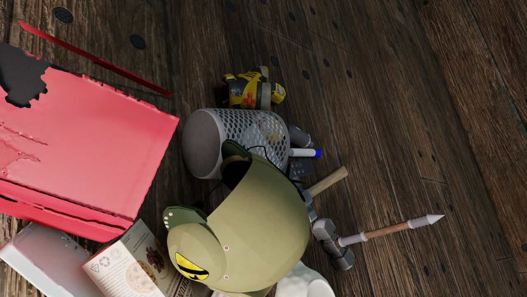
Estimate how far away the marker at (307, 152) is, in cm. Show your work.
Opposite edges: (289, 152), (321, 153)
Physical size across the line of sight ≈ 9.5 cm
Size in the image = √((321 − 289)² + (153 − 152)²) = 32 px
Focal length ≈ 380 px
Distance from the camera = focal length × physical size / size in the image = 380 × 9.5 / 32 = 112.8 cm
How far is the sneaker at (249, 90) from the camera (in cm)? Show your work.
Opposite edges: (223, 88), (271, 88)
Physical size across the line of sight ≈ 12.3 cm
Size in the image = 271 − 223 = 48 px
Distance from the camera = focal length × physical size / size in the image = 380 × 12.3 / 48 = 97.4 cm
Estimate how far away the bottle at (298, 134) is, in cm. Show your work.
Opposite edges: (287, 127), (314, 143)
Physical size across the line of sight ≈ 9.0 cm
Size in the image = √((314 − 287)² + (143 − 127)²) = 31 px
Distance from the camera = focal length × physical size / size in the image = 380 × 9.0 / 31 = 110.3 cm
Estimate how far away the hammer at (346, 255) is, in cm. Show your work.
Opposite edges: (314, 222), (442, 217)
Physical size across the line of sight ≈ 31.0 cm
Size in the image = √((442 − 314)² + (222 − 217)²) = 128 px
Distance from the camera = focal length × physical size / size in the image = 380 × 31.0 / 128 = 92.0 cm
